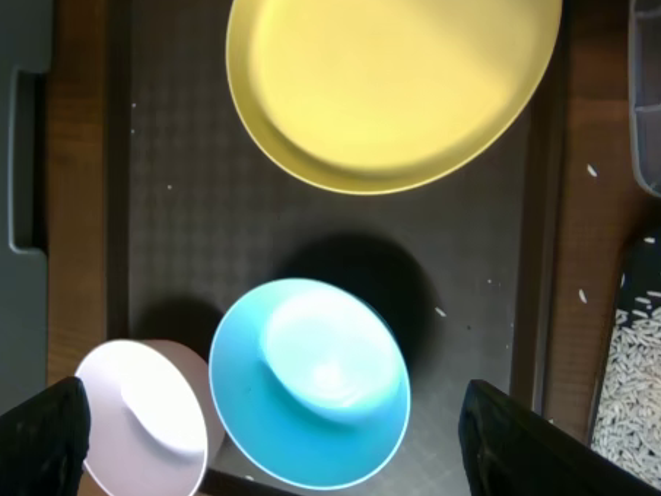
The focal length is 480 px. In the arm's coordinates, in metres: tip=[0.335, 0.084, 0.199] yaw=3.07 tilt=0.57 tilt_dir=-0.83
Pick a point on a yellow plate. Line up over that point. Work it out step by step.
Yellow plate: pixel (384, 75)
Where the gripper would land: (414, 292)
Error right in the image ≈ -0.019 m
Error up in the image ≈ 0.129 m
Image right, in the arm's axes = (cos(yaw), sin(yaw)) = (cos(3.07), sin(3.07)) = (-0.997, 0.072)
Image up, in the arm's axes = (-sin(yaw), cos(yaw)) = (-0.072, -0.997)
Move = error right × image right + error up × image up = -0.019 × (-0.997, 0.072) + 0.129 × (-0.072, -0.997) = (0.010, -0.130) m
Goal = tip + move = (0.335, 0.084) + (0.010, -0.130) = (0.345, -0.046) m
Distance to move = √(0.010² + (-0.130)²) = 0.130 m
Lined up already (within 0.02 m)? 0.130 ≥ 0.02, so no
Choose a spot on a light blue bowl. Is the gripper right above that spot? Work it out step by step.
Light blue bowl: pixel (307, 366)
Where the gripper would land: (414, 292)
Error right in the image ≈ -0.067 m
Error up in the image ≈ -0.054 m
Image right, in the arm's axes = (cos(yaw), sin(yaw)) = (cos(3.07), sin(3.07)) = (-0.997, 0.072)
Image up, in the arm's axes = (-sin(yaw), cos(yaw)) = (-0.072, -0.997)
Move = error right × image right + error up × image up = -0.067 × (-0.997, 0.072) + (-0.054) × (-0.072, -0.997) = (0.071, 0.049) m
Goal = tip + move = (0.335, 0.084) + (0.071, 0.049) = (0.406, 0.133) m
Distance to move = √(0.071² + 0.049²) = 0.086 m
Lined up (within 0.02 m)? 0.086 ≥ 0.02, so no
